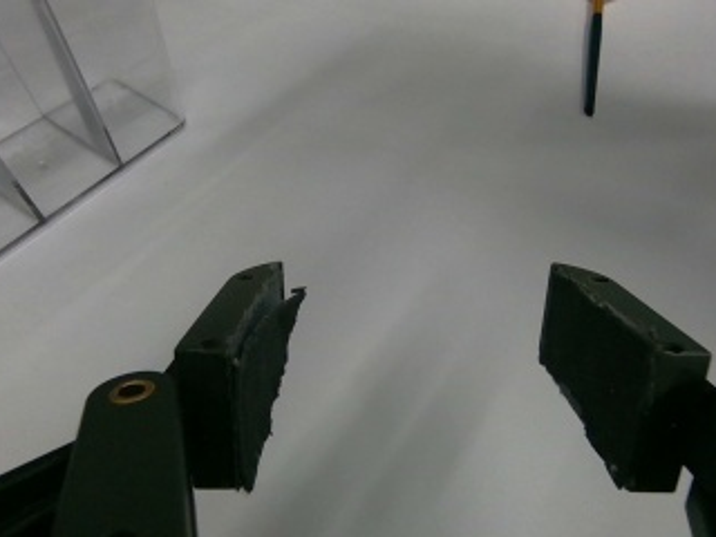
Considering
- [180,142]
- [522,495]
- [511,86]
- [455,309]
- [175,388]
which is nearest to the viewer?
[175,388]

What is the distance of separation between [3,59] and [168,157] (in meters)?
0.081

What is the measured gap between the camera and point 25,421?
6.57 inches

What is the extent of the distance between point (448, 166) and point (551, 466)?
0.484 ft

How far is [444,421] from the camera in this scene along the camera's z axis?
176 millimetres

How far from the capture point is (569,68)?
305mm

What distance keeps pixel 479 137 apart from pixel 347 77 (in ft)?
0.278

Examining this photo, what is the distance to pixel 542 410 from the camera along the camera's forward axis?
181 mm

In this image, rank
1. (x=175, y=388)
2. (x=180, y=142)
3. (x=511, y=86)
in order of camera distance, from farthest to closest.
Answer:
(x=511, y=86), (x=180, y=142), (x=175, y=388)

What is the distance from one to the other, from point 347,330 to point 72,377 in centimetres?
10.1

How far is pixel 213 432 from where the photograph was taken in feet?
0.228

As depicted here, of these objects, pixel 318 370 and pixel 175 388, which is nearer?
pixel 175 388

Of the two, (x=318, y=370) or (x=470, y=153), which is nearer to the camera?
(x=318, y=370)

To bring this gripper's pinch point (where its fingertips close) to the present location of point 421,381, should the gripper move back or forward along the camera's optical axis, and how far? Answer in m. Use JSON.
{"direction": "forward", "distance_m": 0.071}

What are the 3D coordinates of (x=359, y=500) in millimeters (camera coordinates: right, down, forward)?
(1, 77, 160)

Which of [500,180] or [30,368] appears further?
[500,180]

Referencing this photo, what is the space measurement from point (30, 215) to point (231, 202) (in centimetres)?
8.1

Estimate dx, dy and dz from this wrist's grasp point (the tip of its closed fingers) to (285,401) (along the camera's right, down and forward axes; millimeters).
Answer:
(-39, 41, 64)

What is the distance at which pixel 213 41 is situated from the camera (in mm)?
293

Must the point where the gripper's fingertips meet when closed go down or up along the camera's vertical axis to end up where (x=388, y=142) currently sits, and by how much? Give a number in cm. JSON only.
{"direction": "up", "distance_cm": 7.4}

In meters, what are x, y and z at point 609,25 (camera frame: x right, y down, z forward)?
(0.179, -0.173, 0.337)

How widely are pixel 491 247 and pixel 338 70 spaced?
0.143 meters

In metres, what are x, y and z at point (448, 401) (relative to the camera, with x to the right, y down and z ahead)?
(0.034, 0.050, 0.181)

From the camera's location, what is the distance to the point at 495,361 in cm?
19.1

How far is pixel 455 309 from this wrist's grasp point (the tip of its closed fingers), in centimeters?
9.4

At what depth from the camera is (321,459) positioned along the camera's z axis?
166 millimetres

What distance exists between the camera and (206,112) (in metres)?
0.257
